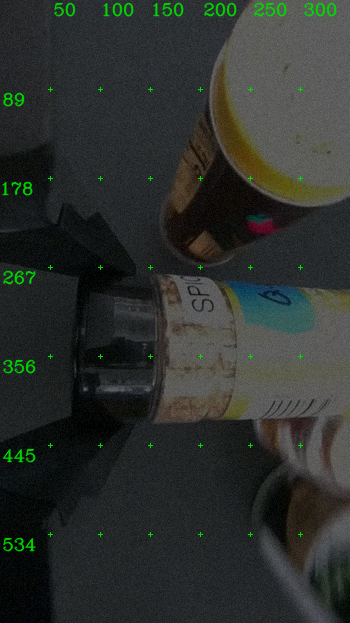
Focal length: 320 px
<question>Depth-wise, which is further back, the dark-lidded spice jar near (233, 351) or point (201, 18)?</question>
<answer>Point (201, 18).</answer>
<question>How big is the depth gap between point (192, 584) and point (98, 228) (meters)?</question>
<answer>0.097 m.</answer>
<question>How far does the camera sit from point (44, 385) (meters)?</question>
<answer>0.164 m.</answer>
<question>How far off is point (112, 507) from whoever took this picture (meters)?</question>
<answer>0.168 m.</answer>
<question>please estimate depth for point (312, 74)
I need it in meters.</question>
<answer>0.076 m.</answer>
